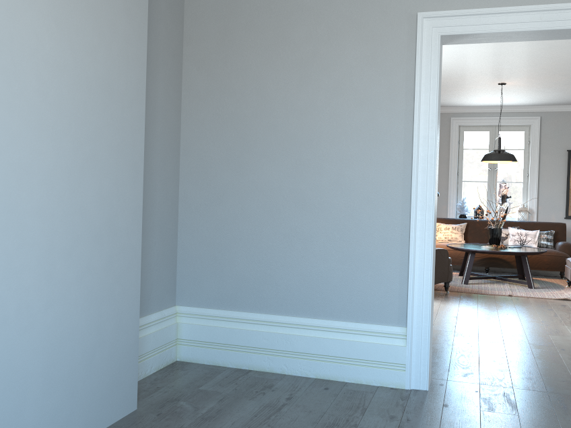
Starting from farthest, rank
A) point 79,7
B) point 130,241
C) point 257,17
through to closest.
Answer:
point 257,17 → point 130,241 → point 79,7

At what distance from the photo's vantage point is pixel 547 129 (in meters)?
9.92

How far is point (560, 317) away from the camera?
5856 mm

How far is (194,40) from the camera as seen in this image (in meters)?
3.93

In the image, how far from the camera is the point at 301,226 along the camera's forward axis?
373 cm

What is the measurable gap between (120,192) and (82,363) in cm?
79

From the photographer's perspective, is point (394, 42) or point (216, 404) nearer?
point (216, 404)

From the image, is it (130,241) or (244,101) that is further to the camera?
(244,101)

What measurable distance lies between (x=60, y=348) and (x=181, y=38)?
7.43ft

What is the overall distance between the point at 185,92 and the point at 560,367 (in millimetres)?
3149

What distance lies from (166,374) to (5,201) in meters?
1.85

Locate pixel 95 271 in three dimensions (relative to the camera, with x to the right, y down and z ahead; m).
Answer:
(-0.85, 0.26, 2.68)

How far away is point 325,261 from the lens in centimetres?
369

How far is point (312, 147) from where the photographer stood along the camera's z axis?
3.70m

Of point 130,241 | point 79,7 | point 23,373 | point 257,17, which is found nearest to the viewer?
point 23,373

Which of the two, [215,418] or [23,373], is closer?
[23,373]

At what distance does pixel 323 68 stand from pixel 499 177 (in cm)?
739

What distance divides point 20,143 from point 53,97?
0.26m

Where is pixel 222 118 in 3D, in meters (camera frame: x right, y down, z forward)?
(-0.41, -0.62, 3.88)

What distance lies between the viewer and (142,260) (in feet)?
11.7

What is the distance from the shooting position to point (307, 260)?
372 centimetres

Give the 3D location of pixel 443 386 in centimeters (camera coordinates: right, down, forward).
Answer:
(94, 103, 359)

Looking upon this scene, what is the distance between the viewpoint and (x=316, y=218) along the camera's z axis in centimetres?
370
